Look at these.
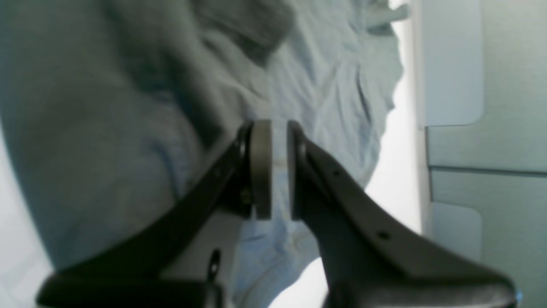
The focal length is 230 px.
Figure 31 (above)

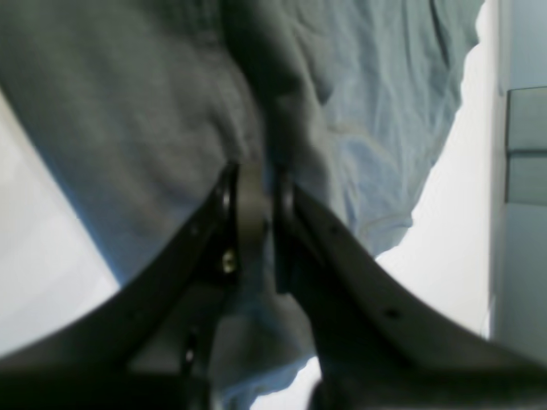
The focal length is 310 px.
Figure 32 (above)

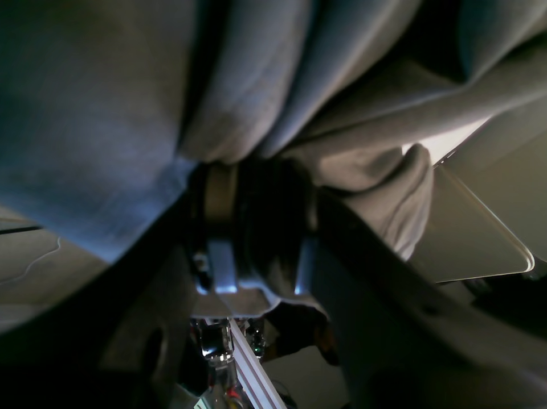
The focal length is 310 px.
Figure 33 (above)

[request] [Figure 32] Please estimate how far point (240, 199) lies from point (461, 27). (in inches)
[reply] Approximately 12.8 inches.
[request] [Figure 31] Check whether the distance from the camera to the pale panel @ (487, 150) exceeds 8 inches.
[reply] Yes.
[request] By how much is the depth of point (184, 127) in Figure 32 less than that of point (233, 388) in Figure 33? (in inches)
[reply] 23.8 inches.
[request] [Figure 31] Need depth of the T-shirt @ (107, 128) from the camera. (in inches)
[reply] Approximately 4.5 inches.
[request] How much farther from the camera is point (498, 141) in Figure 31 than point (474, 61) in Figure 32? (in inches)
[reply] 4.5 inches.
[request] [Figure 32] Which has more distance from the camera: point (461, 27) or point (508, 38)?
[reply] Point (508, 38).
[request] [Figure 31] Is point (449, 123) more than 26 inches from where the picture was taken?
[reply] No.
